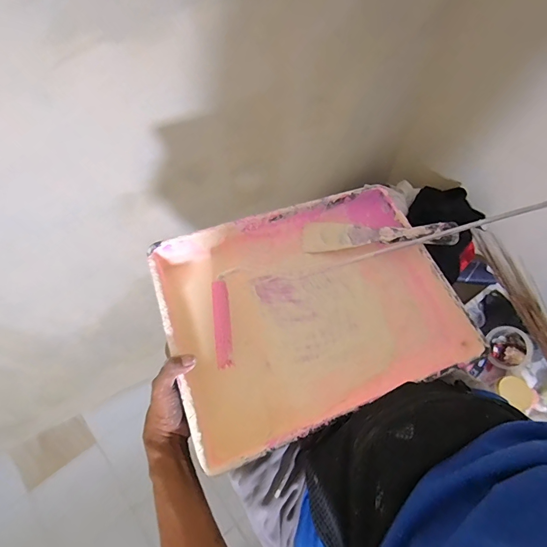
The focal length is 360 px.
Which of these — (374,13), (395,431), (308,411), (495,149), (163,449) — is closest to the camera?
(395,431)

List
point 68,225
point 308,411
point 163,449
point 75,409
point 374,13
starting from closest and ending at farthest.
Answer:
1. point 163,449
2. point 308,411
3. point 374,13
4. point 68,225
5. point 75,409

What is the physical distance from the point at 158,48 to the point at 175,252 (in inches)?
18.15

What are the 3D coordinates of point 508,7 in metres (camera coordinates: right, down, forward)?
(0.499, -0.564, 0.764)

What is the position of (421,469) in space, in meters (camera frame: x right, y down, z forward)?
(0.129, 0.170, 0.312)

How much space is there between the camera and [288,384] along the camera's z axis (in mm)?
447

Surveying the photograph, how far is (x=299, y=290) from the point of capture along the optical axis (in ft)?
1.635

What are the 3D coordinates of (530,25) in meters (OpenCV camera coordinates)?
(0.529, -0.511, 0.742)

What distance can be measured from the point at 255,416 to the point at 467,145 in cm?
104.7

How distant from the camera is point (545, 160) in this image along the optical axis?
1.042m

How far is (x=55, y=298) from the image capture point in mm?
1086

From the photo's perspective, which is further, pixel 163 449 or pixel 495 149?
pixel 495 149

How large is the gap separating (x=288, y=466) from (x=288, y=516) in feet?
0.157

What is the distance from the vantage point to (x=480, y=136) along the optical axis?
1.046 metres

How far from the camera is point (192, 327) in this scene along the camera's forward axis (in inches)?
19.42

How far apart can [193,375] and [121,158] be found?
0.544 m

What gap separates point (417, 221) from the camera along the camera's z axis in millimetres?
1148

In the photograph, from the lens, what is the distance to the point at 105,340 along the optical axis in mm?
1426

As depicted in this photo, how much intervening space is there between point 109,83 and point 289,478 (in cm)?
72.1

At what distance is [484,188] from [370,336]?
40.23 inches

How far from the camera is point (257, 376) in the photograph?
0.462 meters

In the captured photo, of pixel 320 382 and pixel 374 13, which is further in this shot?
pixel 374 13

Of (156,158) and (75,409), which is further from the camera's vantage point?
(75,409)
